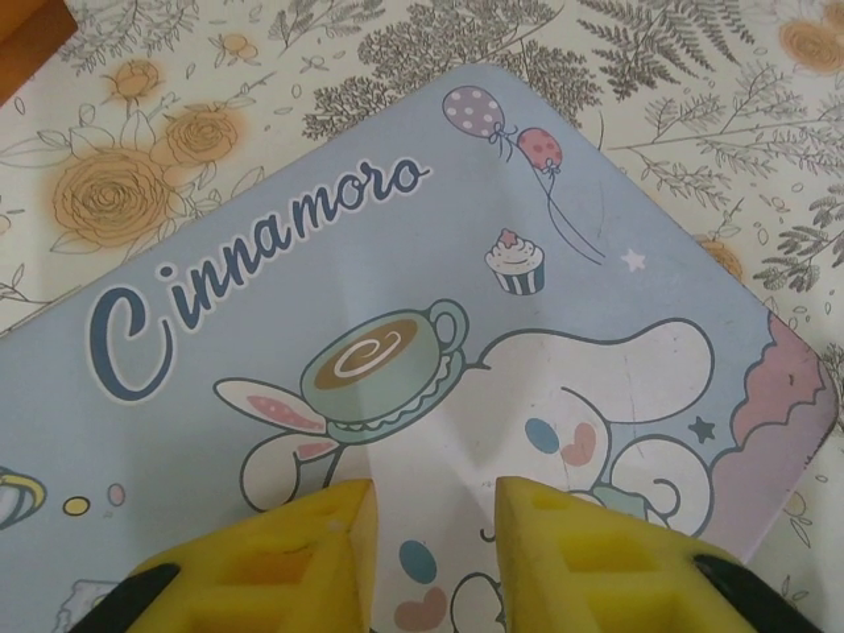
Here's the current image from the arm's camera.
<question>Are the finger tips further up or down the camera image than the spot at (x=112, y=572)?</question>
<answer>up</answer>
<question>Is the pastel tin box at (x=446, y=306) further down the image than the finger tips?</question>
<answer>no</answer>
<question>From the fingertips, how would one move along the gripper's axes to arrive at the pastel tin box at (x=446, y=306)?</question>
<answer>0.3 centimeters to the right, then 2.2 centimeters up, then 3.9 centimeters forward</answer>
